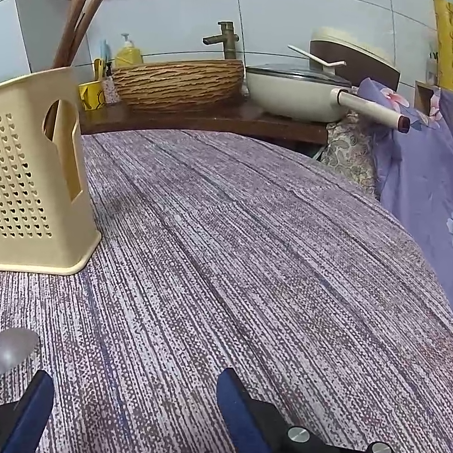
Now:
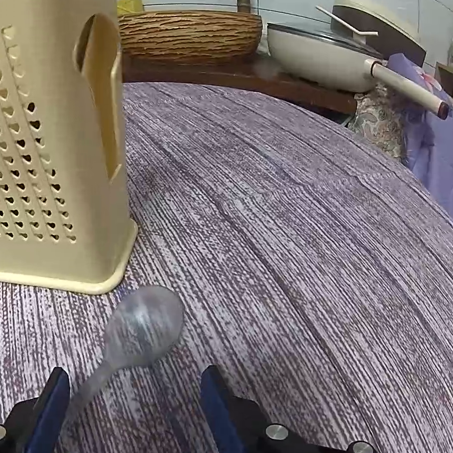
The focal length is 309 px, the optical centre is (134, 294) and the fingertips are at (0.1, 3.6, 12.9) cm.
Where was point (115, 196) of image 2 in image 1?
[77, 211]
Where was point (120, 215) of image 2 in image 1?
[84, 223]
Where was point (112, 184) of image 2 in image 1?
[74, 203]
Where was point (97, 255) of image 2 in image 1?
[67, 248]
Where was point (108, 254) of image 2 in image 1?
[75, 248]
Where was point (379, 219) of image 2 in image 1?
[303, 220]
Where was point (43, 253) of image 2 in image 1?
[32, 247]
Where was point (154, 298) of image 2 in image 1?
[103, 276]
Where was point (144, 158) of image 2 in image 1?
[116, 191]
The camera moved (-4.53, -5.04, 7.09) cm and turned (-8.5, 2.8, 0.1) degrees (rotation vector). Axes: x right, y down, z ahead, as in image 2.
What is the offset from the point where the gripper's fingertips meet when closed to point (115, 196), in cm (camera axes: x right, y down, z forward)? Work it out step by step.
Match in image 1: (77, 211)
Lens distortion: small
Without the rotation = (77, 211) rotated by (8.5, -2.8, -0.1) degrees = (57, 158)
Disparity in x = 57 - 115 = -58 px
Pixels from centre = 57 - 134 = -77 px
Depth = (focal length × move right - pixels from centre × move ahead) / disparity = (309 × (-4.53) - (-77) × 7.09) / (-58) = (-1399.77 - (-545.93)) / (-58) = -853.84 / (-58) = 14.7 cm
Right of the camera = (x - centre x) × depth / focal length = (115 - 134) × 14.7 / 309 = -0.9 cm
Down from the camera = (y - centre y) × depth / focal length = (196 - 294) × 14.7 / 309 = -4.7 cm
From the fingertips = (right, down, depth) - fingertips = (-0.9, -4.7, 14.7) - (0.1, 3.6, 12.9) = (-1.0, -8.3, 1.8) cm
Between the fingers? no
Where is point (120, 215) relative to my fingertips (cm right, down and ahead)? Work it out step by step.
Match in image 1: (84, 223)
Lens distortion: small
Without the rotation = (84, 223) rotated by (8.5, -2.8, -0.1) degrees = (65, 172)
Disparity in x = 65 - 120 = -55 px
Pixels from centre = 65 - 134 = -69 px
Depth = (focal length × move right - pixels from centre × move ahead) / disparity = (309 × (-4.53) - (-69) × 7.09) / (-55) = (-1399.77 - (-489.21)) / (-55) = -910.56 / (-55) = 16.6 cm
Right of the camera = (x - centre x) × depth / focal length = (120 - 134) × 16.6 / 309 = -0.8 cm
Down from the camera = (y - centre y) × depth / focal length = (215 - 294) × 16.6 / 309 = -4.2 cm
From the fingertips = (right, down, depth) - fingertips = (-0.8, -4.2, 16.6) - (0.1, 3.6, 12.9) = (-0.9, -7.8, 3.7) cm
Between the fingers? no
